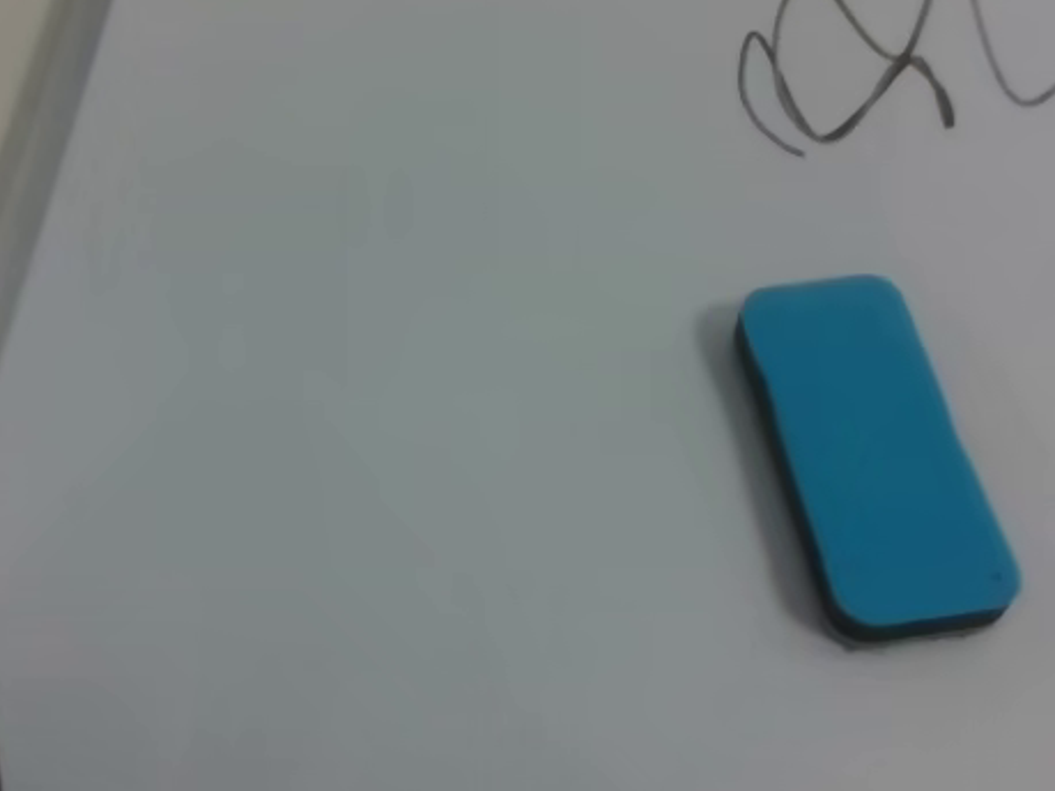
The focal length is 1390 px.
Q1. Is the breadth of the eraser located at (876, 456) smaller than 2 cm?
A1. No.

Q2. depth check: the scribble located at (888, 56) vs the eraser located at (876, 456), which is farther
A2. The scribble.

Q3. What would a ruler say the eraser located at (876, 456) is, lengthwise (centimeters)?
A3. 9.5 cm.

